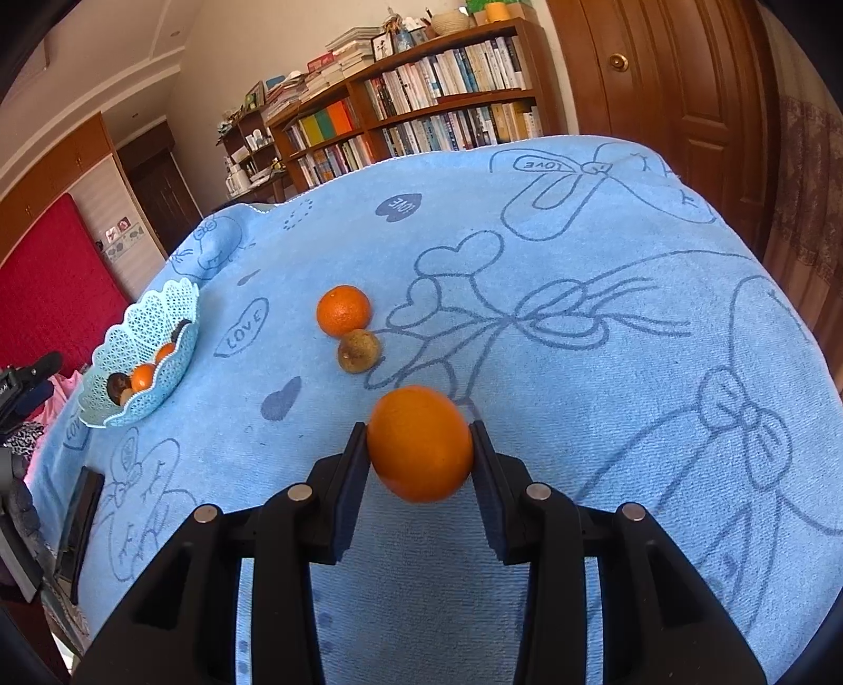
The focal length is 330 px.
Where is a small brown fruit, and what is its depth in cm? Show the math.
Position in the image: (358, 353)
Edge pixels: (338, 361), (379, 340)
Span in pixels = √((379 − 338)² + (361 − 340)²) = 46 px
Physical span ≈ 2.8 cm
Depth = focal length × physical span ÷ span in pixels = 330 × 2.8 ÷ 46 = 20.1 cm
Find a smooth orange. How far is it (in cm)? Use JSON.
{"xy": [141, 377], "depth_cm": 21.8}
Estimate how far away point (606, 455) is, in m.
0.120
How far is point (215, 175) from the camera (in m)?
3.075
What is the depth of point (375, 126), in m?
1.209
